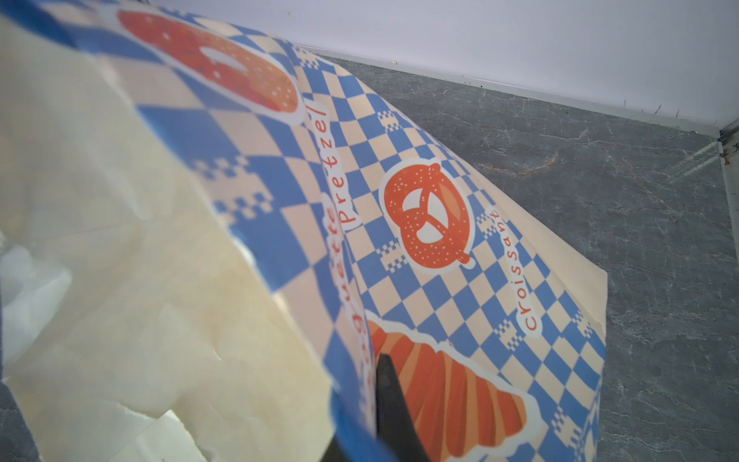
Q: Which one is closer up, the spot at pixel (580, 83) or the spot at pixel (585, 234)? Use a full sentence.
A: Of the spot at pixel (580, 83) and the spot at pixel (585, 234), the camera is closer to the spot at pixel (585, 234).
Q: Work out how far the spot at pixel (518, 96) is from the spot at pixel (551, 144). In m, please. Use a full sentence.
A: A straight line from the spot at pixel (518, 96) to the spot at pixel (551, 144) would be 0.102 m long.
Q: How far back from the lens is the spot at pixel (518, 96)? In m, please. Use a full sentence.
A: From the lens, the spot at pixel (518, 96) is about 0.444 m away.
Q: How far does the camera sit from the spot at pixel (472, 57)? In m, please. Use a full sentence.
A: The scene depth at the spot at pixel (472, 57) is 0.457 m.
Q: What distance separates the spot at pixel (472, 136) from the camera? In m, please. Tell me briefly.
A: The depth of the spot at pixel (472, 136) is 0.418 m.
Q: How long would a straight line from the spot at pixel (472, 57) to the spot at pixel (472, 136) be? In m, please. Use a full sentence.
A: The actual distance between the spot at pixel (472, 57) and the spot at pixel (472, 136) is close to 0.150 m.
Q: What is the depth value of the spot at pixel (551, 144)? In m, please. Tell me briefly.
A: The depth of the spot at pixel (551, 144) is 0.403 m.
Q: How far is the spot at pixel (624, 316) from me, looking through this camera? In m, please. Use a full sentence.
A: In camera coordinates, the spot at pixel (624, 316) has a depth of 0.307 m.
